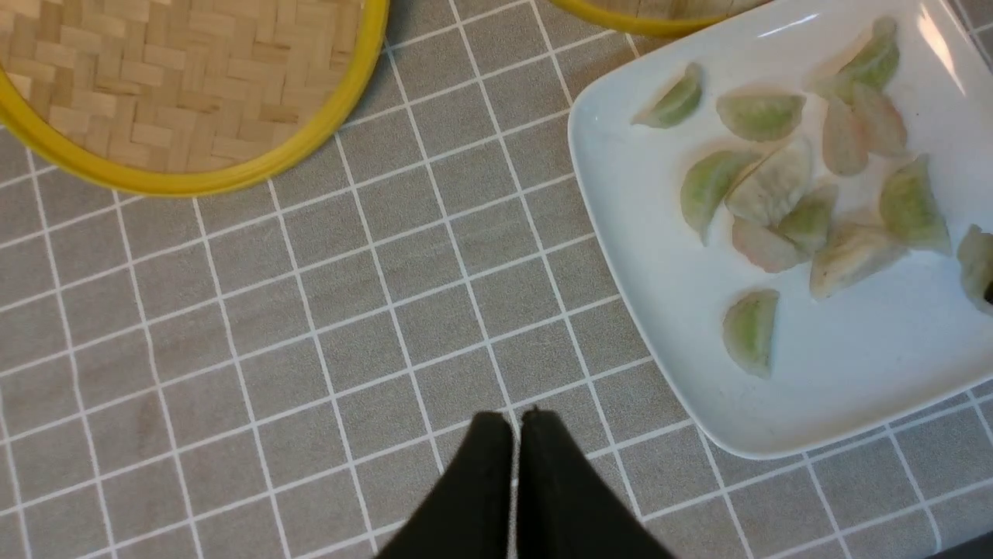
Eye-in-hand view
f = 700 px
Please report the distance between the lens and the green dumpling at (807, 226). 0.377 meters
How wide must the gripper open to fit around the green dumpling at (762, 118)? 0.026 meters
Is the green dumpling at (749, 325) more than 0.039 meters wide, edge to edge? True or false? False
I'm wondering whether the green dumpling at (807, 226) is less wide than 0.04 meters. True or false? True
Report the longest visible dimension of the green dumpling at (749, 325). 0.043 meters
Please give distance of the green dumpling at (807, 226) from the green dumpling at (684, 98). 0.099 meters
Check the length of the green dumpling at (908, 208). 0.045 meters
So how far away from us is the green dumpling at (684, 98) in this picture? 0.402 meters
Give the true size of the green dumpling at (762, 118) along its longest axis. 0.045 meters
